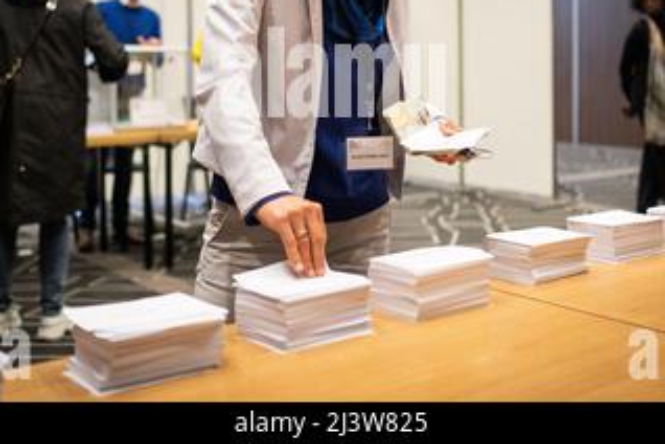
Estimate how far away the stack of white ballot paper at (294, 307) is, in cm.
113.3
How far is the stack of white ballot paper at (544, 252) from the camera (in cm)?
153.6
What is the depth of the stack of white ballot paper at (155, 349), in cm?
99.6
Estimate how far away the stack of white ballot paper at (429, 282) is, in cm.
129.2
